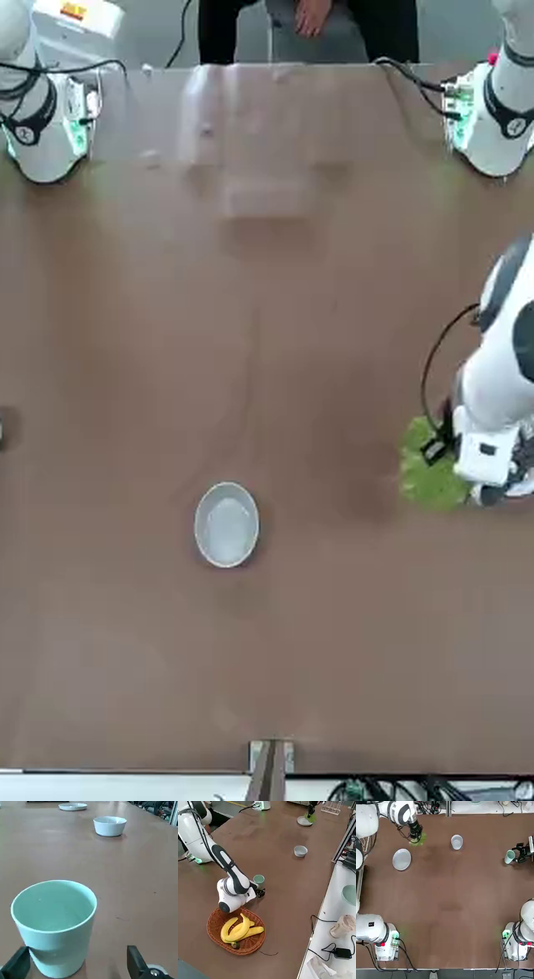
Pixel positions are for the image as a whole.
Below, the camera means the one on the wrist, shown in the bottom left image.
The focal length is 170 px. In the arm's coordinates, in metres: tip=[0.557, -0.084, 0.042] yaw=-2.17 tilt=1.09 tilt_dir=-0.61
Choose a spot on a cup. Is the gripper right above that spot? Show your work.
Cup: pixel (54, 926)
Spot straight below the gripper: (80, 959)
Error right in the image ≈ -0.033 m
Error up in the image ≈ 0.041 m
Image right, in the arm's axes = (cos(yaw), sin(yaw)) = (cos(-2.17), sin(-2.17)) = (-0.564, -0.826)
Image up, in the arm's axes = (-sin(yaw), cos(yaw)) = (0.826, -0.564)
Move = error right × image right + error up × image up = -0.033 × (-0.564, -0.826) + 0.041 × (0.826, -0.564) = (0.052, 0.004) m
New position = tip + move = (0.557, -0.084) + (0.052, 0.004) = (0.609, -0.080) m
Distance to move = √(0.052² + 0.004²) = 0.052 m
Lined up (within 0.02 m)? 0.052 ≥ 0.02, so no
